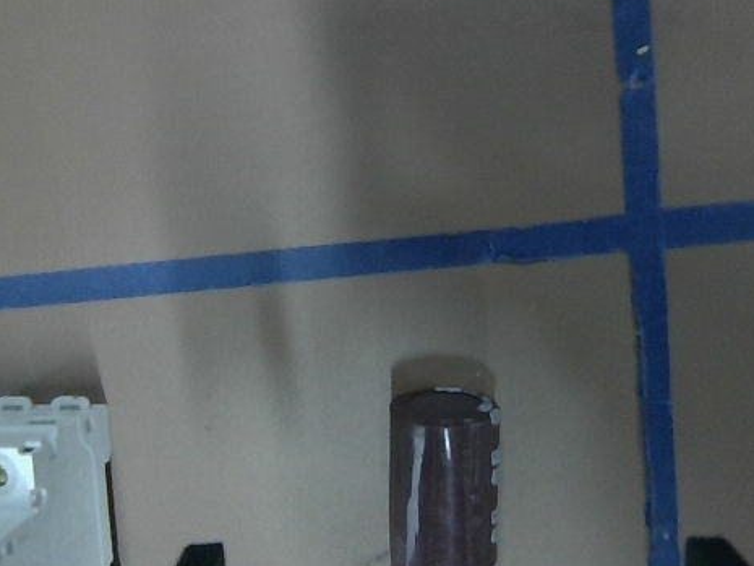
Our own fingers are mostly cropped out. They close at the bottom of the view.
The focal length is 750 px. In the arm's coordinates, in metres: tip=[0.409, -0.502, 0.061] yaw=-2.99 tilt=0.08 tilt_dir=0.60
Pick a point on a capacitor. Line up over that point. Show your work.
Capacitor: at (445, 430)
Spot straight below the gripper: (448, 488)
Gap right in the image ≈ -0.001 m
Gap up in the image ≈ 0.015 m
Image right, in the arm's axes = (cos(yaw), sin(yaw)) = (cos(-2.99), sin(-2.99)) = (-0.989, -0.151)
Image up, in the arm's axes = (-sin(yaw), cos(yaw)) = (0.151, -0.989)
Move = gap right × image right + gap up × image up = -0.001 × (-0.989, -0.151) + 0.015 × (0.151, -0.989) = (0.003, -0.015) m
Target = tip + move = (0.409, -0.502) + (0.003, -0.015) = (0.412, -0.517) m
Length of the move = √(0.003² + (-0.015)²) = 0.015 m
Lined up before the move (within 0.02 m)? 0.015 < 0.02, so yes
